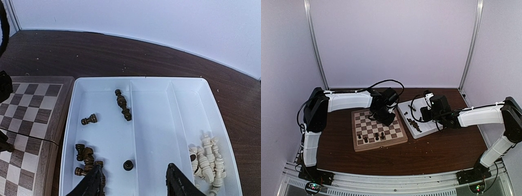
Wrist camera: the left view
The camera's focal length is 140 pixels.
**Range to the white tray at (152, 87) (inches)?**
11.1 inches.

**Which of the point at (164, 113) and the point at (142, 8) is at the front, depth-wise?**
The point at (164, 113).

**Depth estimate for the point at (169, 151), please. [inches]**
8.5 inches.

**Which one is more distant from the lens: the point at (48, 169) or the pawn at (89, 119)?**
The pawn at (89, 119).

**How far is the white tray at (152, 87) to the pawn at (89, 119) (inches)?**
5.5 inches.

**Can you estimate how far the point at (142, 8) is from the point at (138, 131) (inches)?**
13.8 inches.

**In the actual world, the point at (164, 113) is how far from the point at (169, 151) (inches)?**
2.9 inches.

